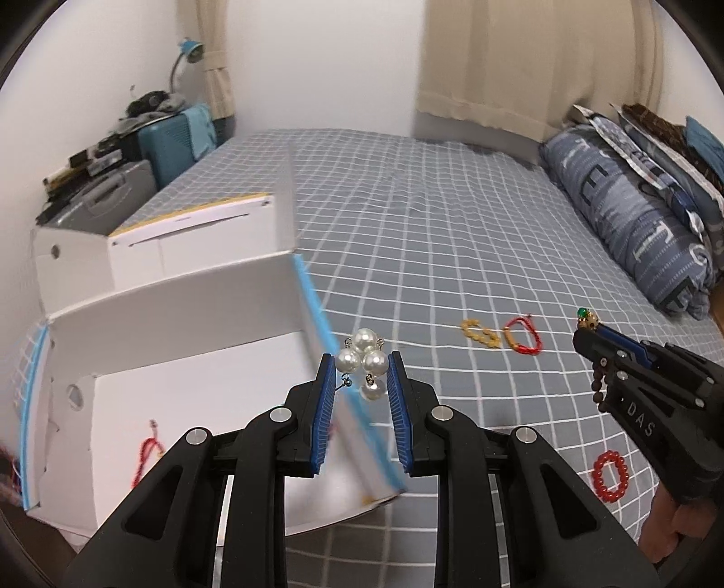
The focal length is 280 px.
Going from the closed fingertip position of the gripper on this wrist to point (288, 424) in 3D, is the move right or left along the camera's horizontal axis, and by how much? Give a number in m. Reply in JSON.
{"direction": "left", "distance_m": 0.020}

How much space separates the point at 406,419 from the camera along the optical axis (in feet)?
0.25

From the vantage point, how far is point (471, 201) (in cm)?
71.8

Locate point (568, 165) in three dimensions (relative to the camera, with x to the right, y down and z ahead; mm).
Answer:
(783, -492, 734)

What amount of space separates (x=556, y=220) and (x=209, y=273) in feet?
3.04

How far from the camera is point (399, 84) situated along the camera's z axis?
0.87 metres

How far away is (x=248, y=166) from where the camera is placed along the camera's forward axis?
2.724 ft

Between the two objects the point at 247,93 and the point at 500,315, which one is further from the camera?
the point at 247,93

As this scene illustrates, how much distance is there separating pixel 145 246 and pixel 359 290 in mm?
392

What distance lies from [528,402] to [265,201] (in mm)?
509

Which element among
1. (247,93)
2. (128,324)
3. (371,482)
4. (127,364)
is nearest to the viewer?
(371,482)

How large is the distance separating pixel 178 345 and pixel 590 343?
394 mm

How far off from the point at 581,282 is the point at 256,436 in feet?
2.16

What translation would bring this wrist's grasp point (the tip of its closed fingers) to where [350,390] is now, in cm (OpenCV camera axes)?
(-0.6, 2.5, 3.9)

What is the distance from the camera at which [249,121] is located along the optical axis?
1043 millimetres

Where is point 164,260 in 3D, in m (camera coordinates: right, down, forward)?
(-0.344, -0.065, 0.401)

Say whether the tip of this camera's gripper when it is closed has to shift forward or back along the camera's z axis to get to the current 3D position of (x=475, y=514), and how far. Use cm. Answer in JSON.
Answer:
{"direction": "back", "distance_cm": 9.1}

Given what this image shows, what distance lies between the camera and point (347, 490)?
0.21 metres

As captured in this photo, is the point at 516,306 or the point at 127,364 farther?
the point at 516,306

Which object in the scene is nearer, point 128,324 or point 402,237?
point 128,324

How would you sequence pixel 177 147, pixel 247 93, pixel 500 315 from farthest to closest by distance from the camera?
pixel 247 93 > pixel 177 147 > pixel 500 315

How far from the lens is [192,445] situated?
0.06 m

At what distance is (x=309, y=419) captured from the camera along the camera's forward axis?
0.07m

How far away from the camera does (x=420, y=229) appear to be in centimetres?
57.2

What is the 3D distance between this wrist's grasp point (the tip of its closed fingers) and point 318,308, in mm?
96

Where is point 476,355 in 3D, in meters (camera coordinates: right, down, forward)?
(0.149, 0.074, 0.326)

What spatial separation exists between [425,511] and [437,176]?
2.901 ft
